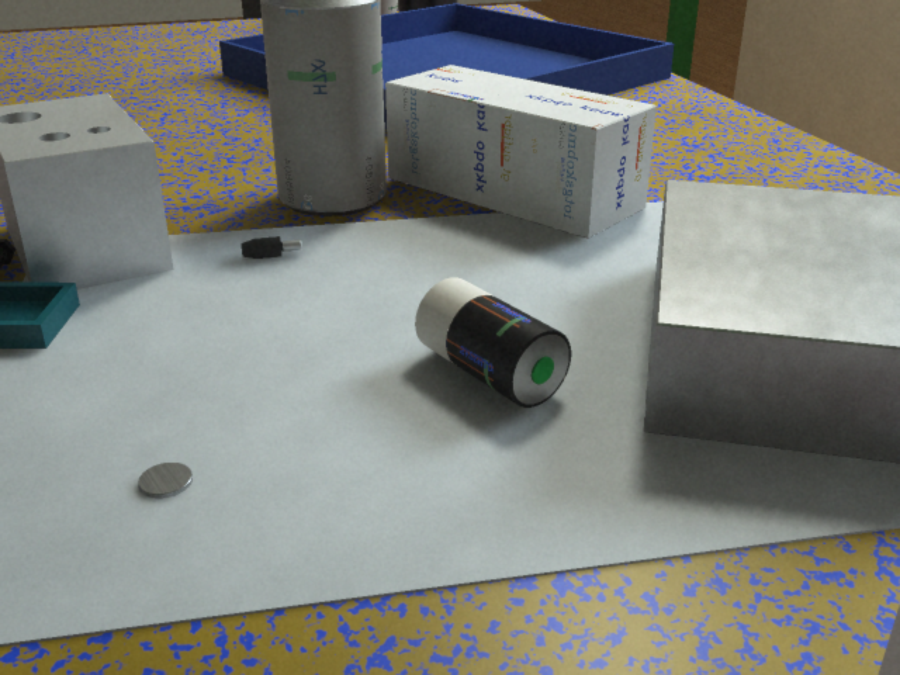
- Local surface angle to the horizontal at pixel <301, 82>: 90°
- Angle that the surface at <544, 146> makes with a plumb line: 0°
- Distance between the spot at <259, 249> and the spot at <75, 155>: 10.0cm
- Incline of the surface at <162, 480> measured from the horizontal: 0°
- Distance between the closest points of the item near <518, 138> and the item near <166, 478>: 27.2cm
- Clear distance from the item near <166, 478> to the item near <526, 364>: 11.2cm
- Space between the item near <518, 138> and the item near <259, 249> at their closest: 11.5cm
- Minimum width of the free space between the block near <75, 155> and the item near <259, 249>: 3.5cm
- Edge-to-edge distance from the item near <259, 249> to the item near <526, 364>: 12.5cm
